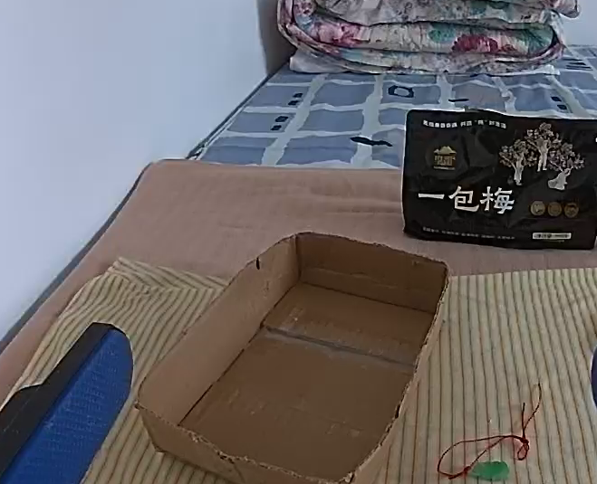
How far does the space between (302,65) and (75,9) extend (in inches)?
32.30

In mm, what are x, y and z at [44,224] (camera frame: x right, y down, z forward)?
(-297, -13, 608)

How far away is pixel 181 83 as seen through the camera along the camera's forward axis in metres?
0.928

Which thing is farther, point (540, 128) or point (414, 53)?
point (414, 53)

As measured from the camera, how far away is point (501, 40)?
1.239 m

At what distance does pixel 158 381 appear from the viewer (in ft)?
1.330

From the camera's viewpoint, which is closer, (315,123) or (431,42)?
(315,123)

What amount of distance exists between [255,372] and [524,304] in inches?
10.62

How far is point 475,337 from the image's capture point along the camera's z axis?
19.45 inches

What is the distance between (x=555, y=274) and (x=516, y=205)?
9.6 cm

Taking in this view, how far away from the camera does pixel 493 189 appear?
0.608 m

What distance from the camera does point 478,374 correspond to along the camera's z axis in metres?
0.453

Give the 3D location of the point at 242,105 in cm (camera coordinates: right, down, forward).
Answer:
(-12.9, -30.4, 122.5)

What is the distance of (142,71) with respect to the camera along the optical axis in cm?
79.3

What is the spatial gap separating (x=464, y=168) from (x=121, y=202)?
0.474 meters

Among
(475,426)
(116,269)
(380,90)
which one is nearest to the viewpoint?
(475,426)

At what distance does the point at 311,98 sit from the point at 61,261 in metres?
0.733

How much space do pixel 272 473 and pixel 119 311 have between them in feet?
0.957

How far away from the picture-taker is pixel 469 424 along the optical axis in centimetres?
40.9

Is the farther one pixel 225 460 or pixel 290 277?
pixel 290 277

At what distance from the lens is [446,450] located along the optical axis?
39.1 cm

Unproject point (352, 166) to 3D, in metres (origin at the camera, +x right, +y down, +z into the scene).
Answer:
(0.084, -0.118, 0.857)

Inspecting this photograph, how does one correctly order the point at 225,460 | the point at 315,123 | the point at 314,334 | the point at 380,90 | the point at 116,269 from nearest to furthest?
the point at 225,460 < the point at 314,334 < the point at 116,269 < the point at 315,123 < the point at 380,90
